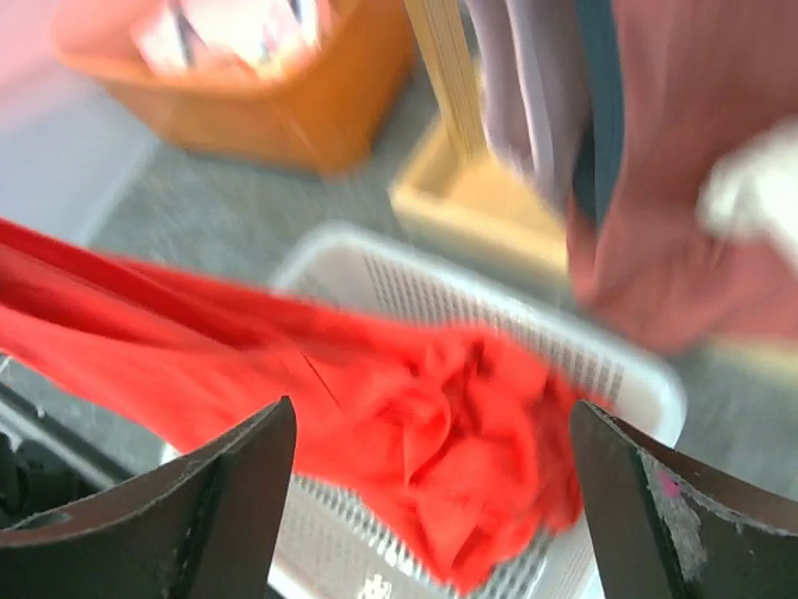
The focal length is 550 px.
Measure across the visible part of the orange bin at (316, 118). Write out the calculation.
Real size ≈ 34.1 cm
Edges: (104, 87), (401, 87)
Size in the image = 401 - 104 = 297 px
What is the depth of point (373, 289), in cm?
52.9
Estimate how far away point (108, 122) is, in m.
0.79
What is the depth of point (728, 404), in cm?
45.6
